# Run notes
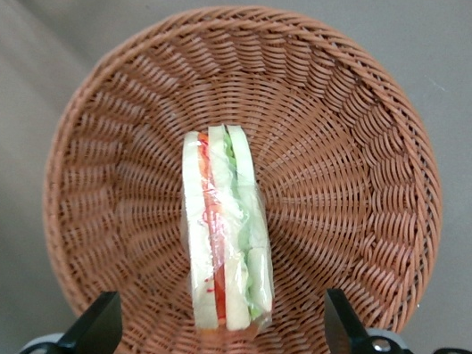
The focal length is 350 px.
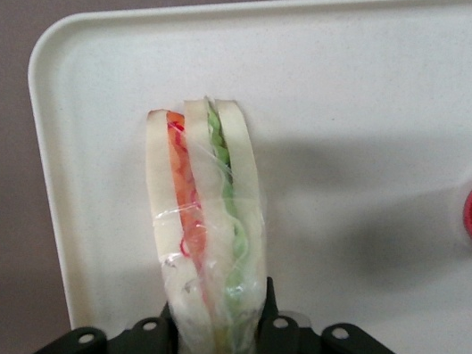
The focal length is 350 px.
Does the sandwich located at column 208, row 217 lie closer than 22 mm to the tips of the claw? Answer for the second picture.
Nope
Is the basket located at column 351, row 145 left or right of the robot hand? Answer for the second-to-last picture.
Right
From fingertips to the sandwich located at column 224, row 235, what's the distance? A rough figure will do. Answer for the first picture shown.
46 mm
